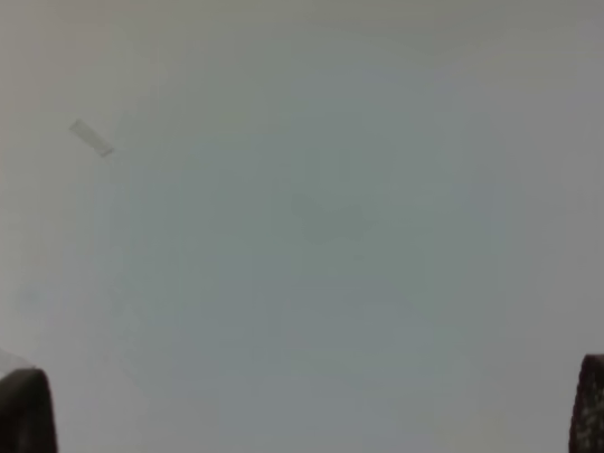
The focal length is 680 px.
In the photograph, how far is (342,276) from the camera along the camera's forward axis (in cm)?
38.1

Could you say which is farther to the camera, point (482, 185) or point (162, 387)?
point (482, 185)

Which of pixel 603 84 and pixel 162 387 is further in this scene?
pixel 603 84

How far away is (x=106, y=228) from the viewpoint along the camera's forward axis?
37.8 cm

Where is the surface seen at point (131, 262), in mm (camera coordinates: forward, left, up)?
(370, 93, -20)

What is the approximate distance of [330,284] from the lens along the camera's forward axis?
378 mm

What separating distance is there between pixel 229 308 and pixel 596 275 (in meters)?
0.214

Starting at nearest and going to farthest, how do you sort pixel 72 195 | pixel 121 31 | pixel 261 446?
pixel 261 446 < pixel 72 195 < pixel 121 31

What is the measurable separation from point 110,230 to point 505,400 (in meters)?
0.231

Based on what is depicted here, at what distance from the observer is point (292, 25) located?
18.48 inches

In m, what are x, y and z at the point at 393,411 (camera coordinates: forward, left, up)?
(0.349, -0.047, -0.094)

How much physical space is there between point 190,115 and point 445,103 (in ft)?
0.544

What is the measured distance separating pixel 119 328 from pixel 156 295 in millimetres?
25

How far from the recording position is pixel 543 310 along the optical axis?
0.387 metres

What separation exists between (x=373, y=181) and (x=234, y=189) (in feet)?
0.276

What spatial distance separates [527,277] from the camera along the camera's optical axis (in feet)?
1.296

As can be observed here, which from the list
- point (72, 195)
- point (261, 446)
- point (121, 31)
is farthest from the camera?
point (121, 31)

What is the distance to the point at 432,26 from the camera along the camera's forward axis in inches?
19.06

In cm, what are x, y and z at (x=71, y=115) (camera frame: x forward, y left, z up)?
(41.2, 13.9, 6.7)

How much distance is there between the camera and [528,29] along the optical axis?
1.618ft

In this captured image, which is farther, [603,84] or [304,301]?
[603,84]

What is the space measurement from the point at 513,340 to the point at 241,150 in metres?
0.192

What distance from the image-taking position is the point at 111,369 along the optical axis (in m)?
0.341
